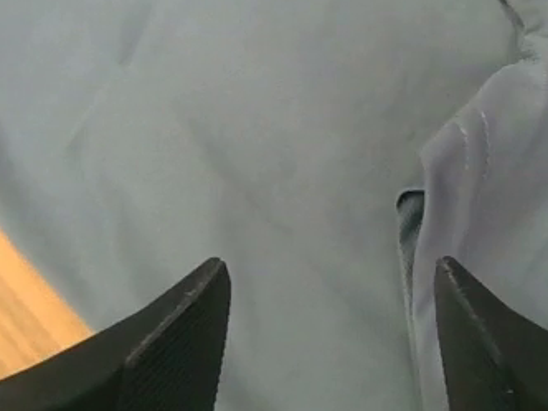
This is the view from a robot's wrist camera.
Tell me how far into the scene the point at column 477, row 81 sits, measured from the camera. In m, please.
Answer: 0.205
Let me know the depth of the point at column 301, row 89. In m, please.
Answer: 0.225
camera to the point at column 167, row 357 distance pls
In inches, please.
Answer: 4.1
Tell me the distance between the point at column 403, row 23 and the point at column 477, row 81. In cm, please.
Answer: 3.1
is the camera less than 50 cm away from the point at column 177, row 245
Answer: Yes
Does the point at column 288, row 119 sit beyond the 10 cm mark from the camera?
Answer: Yes
